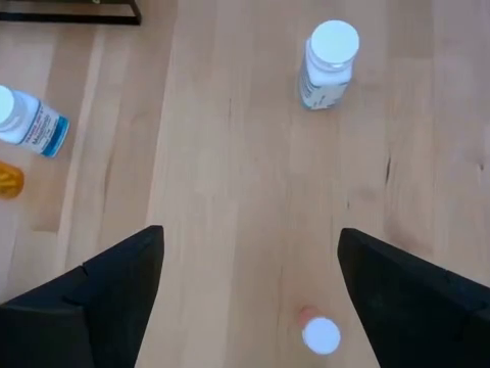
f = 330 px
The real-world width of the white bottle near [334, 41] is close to 40 millimetres.
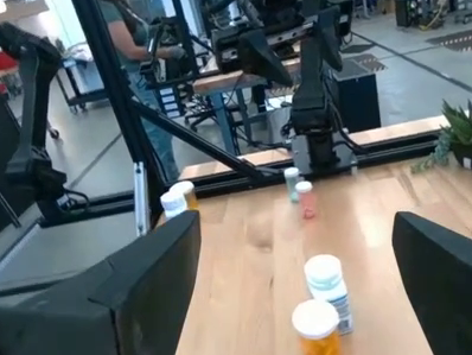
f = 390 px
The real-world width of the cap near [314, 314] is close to 46 millimetres.
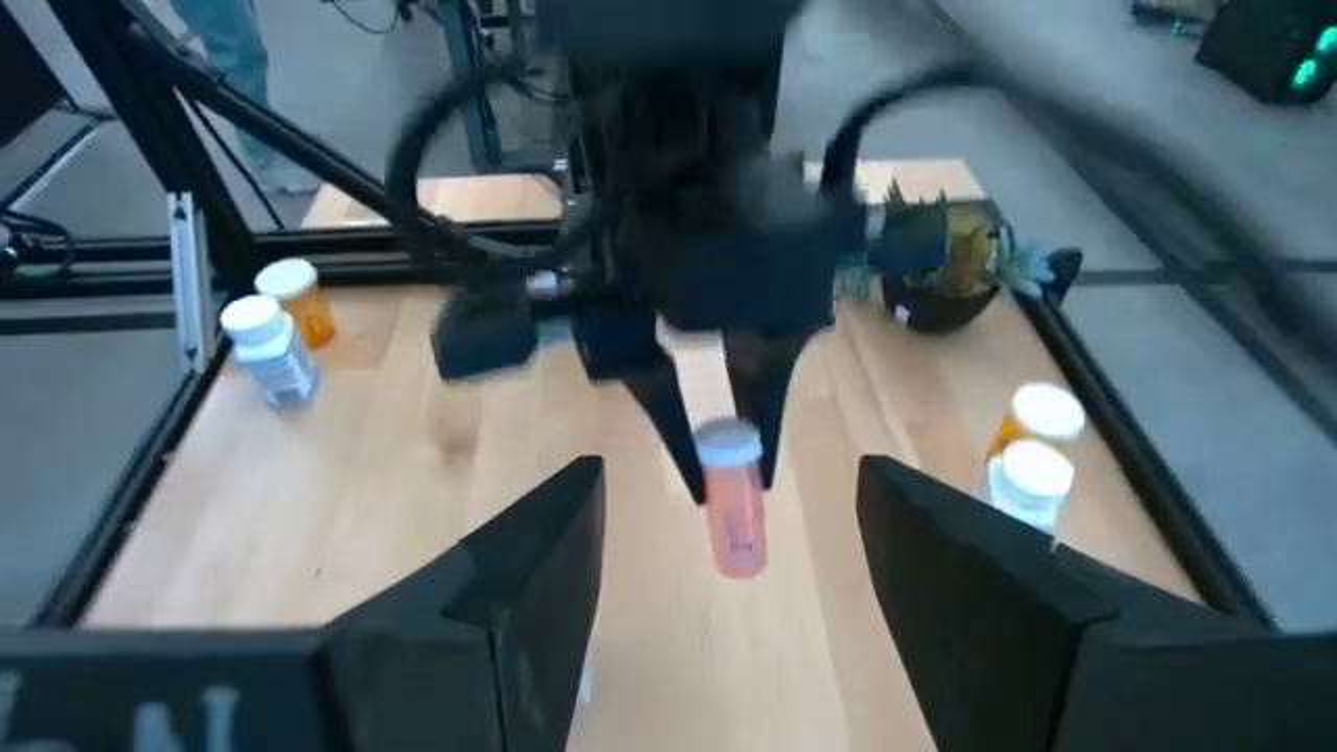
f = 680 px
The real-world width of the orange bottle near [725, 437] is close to 22 millimetres.
